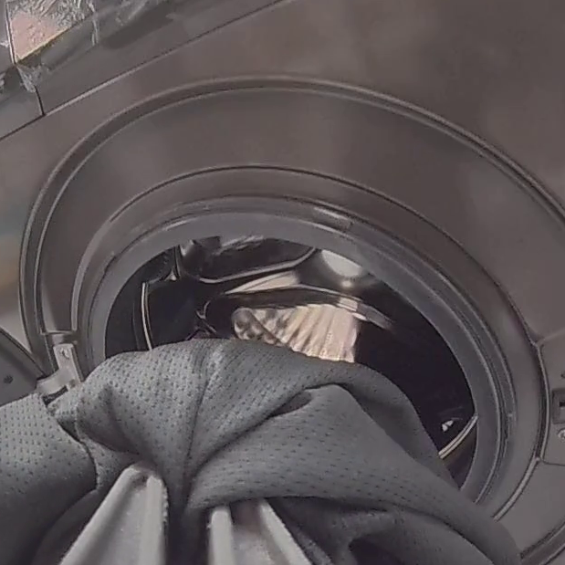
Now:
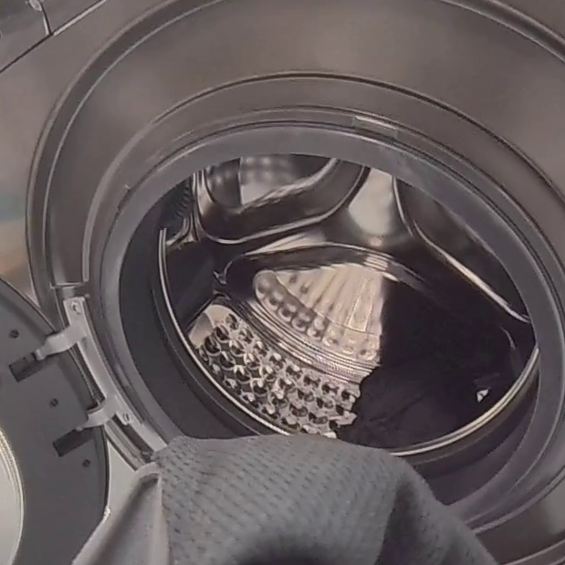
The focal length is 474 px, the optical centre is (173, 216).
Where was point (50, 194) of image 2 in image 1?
[42, 252]
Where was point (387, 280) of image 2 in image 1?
[357, 319]
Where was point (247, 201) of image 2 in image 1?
[227, 245]
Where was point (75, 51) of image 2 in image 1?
[66, 131]
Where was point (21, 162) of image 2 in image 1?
[15, 223]
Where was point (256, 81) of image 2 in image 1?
[228, 171]
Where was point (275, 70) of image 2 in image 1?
[244, 163]
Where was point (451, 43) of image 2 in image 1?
[398, 149]
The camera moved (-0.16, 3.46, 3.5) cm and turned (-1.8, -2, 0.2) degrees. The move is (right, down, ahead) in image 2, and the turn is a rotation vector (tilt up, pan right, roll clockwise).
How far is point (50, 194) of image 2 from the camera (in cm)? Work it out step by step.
Match in image 1: (42, 252)
Lens distortion: small
Corrected for the turn = (42, 252) rotated by (1.8, 2, -0.2) degrees = (60, 237)
Disparity in y = 237 - 194 = 43 px
Pixels from centre = 237 - 216 = 21 px
Depth = (focal length · move down - pixels from centre · move ahead) / disparity = (474 · 3.46 - 21 · 3.5) / 43 = (1640.04 - 73.5) / 43 = 1566.54 / 43 = 36.4 cm
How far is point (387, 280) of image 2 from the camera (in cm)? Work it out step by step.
Match in image 1: (357, 319)
Lens distortion: too large to triangulate
Estimated depth ≈ 53.3 cm
